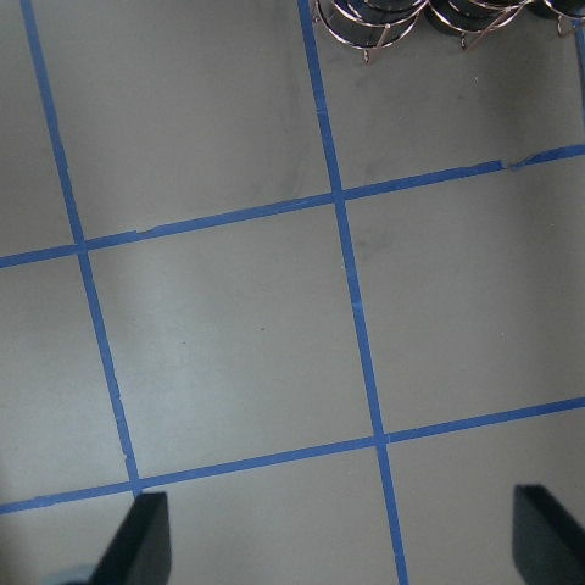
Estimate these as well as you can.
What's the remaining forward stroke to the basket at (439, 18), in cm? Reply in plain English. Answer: For the fingertips to be even with the basket at (439, 18), the arm must advance 32 centimeters.
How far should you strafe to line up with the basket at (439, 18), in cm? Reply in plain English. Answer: The TCP must translate sideways to align with the basket at (439, 18), by 10 centimeters right.
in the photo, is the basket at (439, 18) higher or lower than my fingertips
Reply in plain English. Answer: The basket at (439, 18) is higher in the photo.
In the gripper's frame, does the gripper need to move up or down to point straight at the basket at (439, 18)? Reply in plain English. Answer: To aim directly at the basket at (439, 18), the end effector must shift, in its own frame, up.
